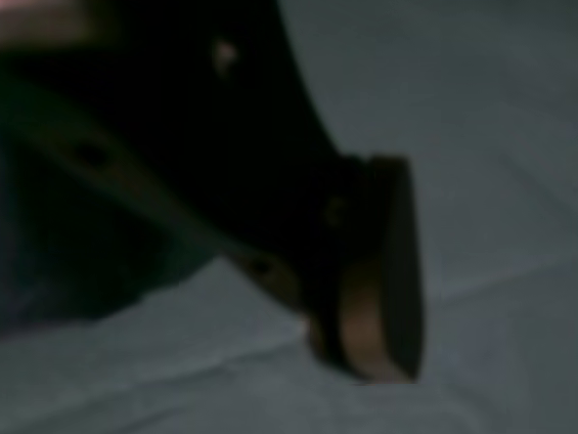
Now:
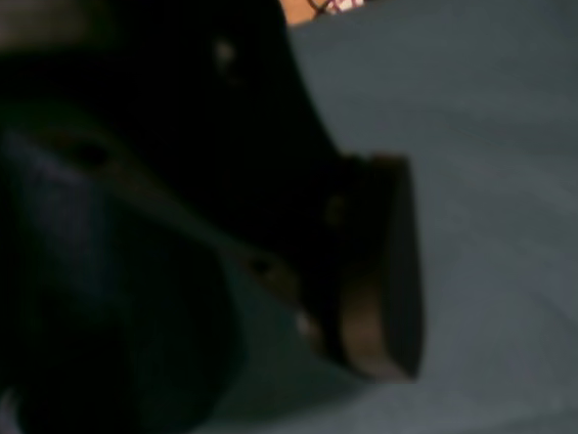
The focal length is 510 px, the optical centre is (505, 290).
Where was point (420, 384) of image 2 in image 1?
hidden
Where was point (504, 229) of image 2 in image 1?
[463, 102]
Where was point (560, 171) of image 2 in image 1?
[516, 37]
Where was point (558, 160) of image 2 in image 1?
[514, 24]
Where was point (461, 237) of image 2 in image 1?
[418, 111]
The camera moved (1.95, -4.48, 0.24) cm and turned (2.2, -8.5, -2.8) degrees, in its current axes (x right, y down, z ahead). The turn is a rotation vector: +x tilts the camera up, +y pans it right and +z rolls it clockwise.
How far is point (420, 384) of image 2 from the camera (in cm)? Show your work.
Same point in image 1: hidden, so can't triangulate
Estimated depth ≈ 23.1 cm
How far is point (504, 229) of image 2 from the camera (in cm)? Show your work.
Same point in image 1: (463, 102)
Lens distortion: small
With the camera's turn undone = (463, 102) rotated by (-2.2, 8.5, 2.8) degrees = (547, 124)
Parallax in y = 124 - 229 = -105 px
Pixels from centre = 124 - 290 = -166 px
Depth = (focal length * move down - pixels from centre * move ahead) / parallax = (510 * (-4.48) - (-166) * 0.24) / (-105) = (-2284.8 - (-39.84)) / (-105) = -2244.96 / (-105) = 21.4 cm
